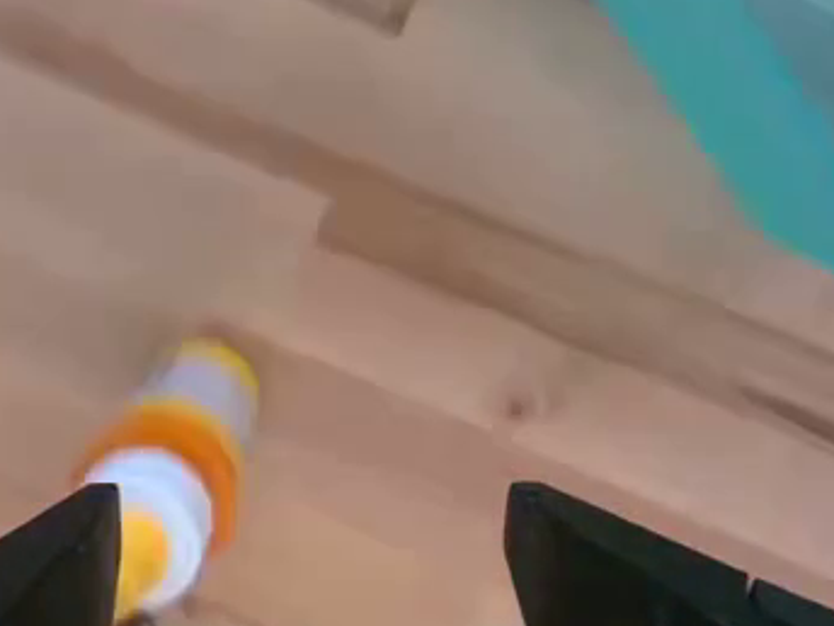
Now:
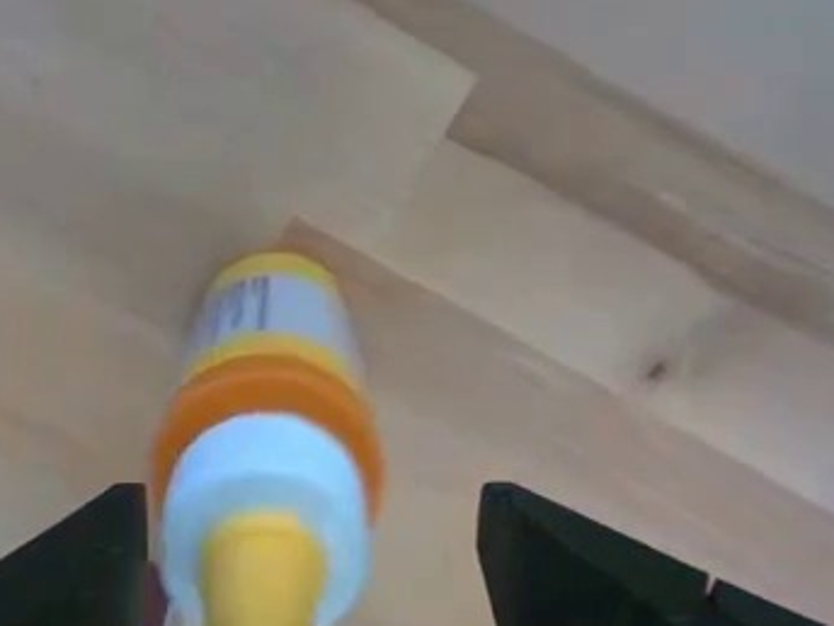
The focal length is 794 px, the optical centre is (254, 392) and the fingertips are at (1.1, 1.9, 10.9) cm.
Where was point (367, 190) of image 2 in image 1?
[257, 287]
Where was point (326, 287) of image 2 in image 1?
[227, 363]
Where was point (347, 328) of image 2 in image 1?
[240, 392]
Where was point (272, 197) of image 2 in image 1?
[186, 299]
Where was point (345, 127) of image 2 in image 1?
[235, 243]
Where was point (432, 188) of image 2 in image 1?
[308, 281]
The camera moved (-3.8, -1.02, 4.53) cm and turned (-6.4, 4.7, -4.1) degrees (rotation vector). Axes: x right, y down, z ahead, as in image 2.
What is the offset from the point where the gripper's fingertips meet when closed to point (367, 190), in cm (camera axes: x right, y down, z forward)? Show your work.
Match in image 1: (257, 287)
Lens distortion: small
Corrected for the turn = (257, 287) rotated by (6.4, -4.7, 4.1) degrees = (202, 193)
Shift in x = 202 − 367 = -165 px
Pixels from centre = 202 − 254 = -52 px
Depth = (focal length × move right − pixels from centre × move ahead) ÷ shift = (794 × (-3.8) − (-52) × 4.53) ÷ (-165) = (-3017.2 − (-235.56)) ÷ (-165) = -2781.64 ÷ (-165) = 16.9 cm
Right of the camera = (x − centre x) × depth ÷ focal length = (367 − 254) × 16.9 ÷ 794 = 2.4 cm
Down from the camera = (y − centre y) × depth ÷ focal length = (190 − 392) × 16.9 ÷ 794 = -4.3 cm
From the fingertips = (right, down, depth) − fingertips = (2.4, -4.3, 16.9) − (1.1, 1.9, 10.9) = (1.3, -6.2, 6.0) cm
Between the fingers? no
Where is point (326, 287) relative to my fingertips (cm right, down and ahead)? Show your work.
Match in image 1: (227, 363)
Lens distortion: small
Corrected for the turn = (227, 363) rotated by (6.4, -4.7, 4.1) degrees = (166, 269)
Shift in x = 166 − 326 = -160 px
Pixels from centre = 166 − 254 = -88 px
Depth = (focal length × move right − pixels from centre × move ahead) ÷ shift = (794 × (-3.8) − (-88) × 4.53) ÷ (-160) = (-3017.2 − (-398.64)) ÷ (-160) = -2618.56 ÷ (-160) = 16.4 cm
Right of the camera = (x − centre x) × depth ÷ focal length = (326 − 254) × 16.4 ÷ 794 = 1.5 cm
Down from the camera = (y − centre y) × depth ÷ focal length = (287 − 392) × 16.4 ÷ 794 = -2.2 cm
From the fingertips = (right, down, depth) − fingertips = (1.5, -2.2, 16.4) − (1.1, 1.9, 10.9) = (0.4, -4.1, 5.5) cm
Between the fingers? no
